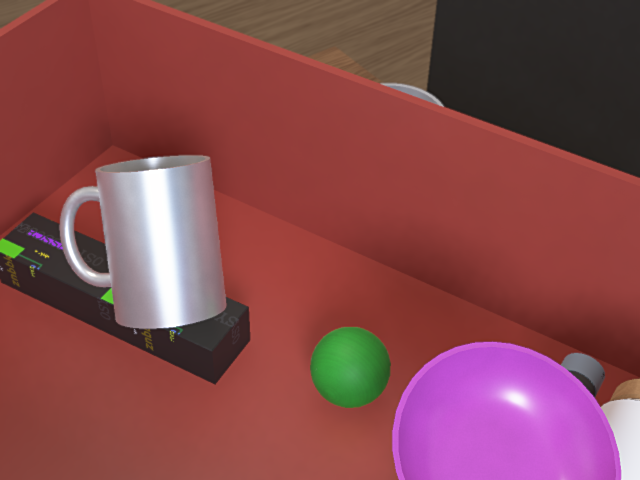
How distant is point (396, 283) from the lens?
780mm

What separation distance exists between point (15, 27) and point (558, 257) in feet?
1.44

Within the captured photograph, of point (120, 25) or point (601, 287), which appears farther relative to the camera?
point (120, 25)

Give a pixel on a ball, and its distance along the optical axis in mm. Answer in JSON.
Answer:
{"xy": [350, 367], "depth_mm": 655}

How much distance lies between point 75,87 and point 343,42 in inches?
67.36

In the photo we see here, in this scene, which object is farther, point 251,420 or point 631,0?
point 631,0

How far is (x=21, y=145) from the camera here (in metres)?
0.79

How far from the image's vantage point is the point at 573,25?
951mm

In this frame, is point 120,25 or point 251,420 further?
point 120,25

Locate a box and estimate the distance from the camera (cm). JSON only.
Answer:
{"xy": [63, 291], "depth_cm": 73.0}

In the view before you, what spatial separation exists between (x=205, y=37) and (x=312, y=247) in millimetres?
192

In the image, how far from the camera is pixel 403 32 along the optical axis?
250.9 cm

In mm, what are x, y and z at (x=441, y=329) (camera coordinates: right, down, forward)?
(93, 69, 746)

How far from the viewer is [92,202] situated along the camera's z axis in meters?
0.84

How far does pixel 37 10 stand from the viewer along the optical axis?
75.2 centimetres

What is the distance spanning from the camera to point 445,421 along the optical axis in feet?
1.72

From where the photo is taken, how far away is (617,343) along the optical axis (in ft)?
2.32

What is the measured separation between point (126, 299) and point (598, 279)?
0.33 meters

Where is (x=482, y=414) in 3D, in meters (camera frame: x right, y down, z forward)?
(0.089, 0.095, 0.531)
